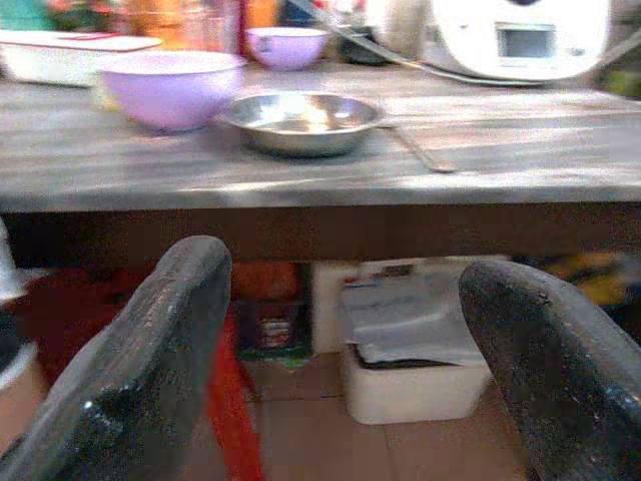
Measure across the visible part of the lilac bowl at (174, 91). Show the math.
Physical span ~ 12.1 cm
Opposite edges: (108, 91), (236, 91)
Apparent span = 236 - 108 = 128 px
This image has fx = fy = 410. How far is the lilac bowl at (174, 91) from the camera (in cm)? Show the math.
Depth = focal length * physical span / apparent span = 410 * 12.1 / 128 = 38.8 cm
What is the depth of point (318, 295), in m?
0.964
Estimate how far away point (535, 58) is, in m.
0.675
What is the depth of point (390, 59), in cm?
85.1
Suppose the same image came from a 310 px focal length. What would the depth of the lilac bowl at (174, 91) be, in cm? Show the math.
Depth = focal length * physical span / apparent span = 310 * 12.1 / 128 = 29.3 cm
